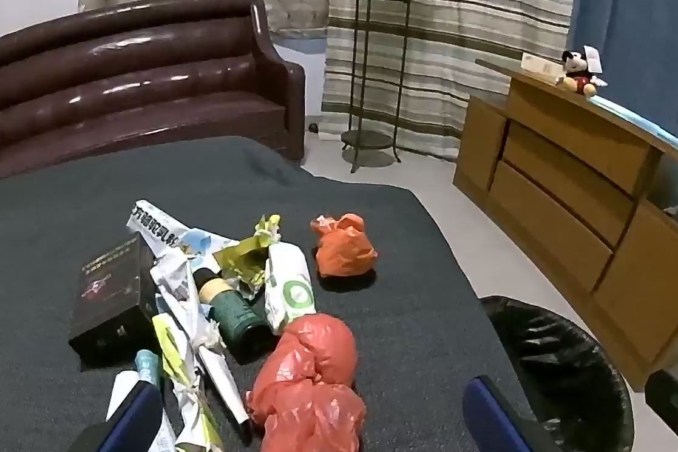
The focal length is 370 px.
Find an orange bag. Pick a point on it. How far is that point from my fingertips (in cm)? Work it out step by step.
Where the fingertips would meet: pixel (311, 377), depth ≈ 13.1 cm
Orange bag: pixel (344, 252), depth ≈ 23.4 cm
Forward = object depth − fingertip depth = 23.4 − 13.1 = 10.3 cm
Right of the fingertips ≈ 2.1 cm
Down from the fingertips ≈ -5.2 cm
Straight-line distance = √(forward² + right² + down²) = √(10.3² + 2.1² + (-5.2)²) = 11.7 cm
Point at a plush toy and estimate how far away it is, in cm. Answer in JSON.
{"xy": [580, 68], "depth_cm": 89.8}
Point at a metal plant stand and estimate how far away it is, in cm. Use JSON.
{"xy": [354, 137], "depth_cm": 176.4}
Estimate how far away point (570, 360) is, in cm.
35.2
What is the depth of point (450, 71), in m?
1.62
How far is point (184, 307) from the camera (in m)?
0.19
